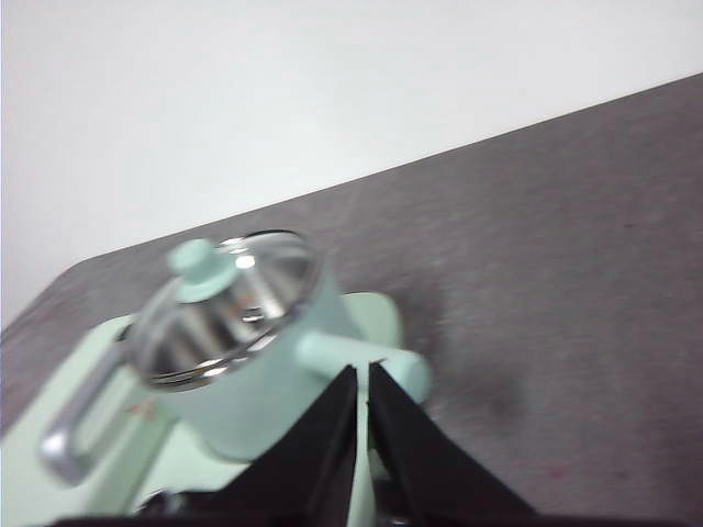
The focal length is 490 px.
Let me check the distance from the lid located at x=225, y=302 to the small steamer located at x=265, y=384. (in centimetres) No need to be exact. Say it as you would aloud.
seven centimetres
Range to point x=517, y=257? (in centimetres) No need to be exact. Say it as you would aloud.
forty-nine centimetres
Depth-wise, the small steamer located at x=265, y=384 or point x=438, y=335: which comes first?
the small steamer located at x=265, y=384
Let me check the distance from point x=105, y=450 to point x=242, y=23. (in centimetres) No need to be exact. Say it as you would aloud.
fifty-eight centimetres
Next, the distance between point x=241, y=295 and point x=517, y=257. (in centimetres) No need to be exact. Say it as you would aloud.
twenty-eight centimetres
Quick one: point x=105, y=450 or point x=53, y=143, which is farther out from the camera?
point x=53, y=143
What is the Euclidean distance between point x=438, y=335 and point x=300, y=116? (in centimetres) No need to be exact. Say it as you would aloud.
forty-six centimetres
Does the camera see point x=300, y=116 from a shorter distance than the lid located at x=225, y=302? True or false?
false
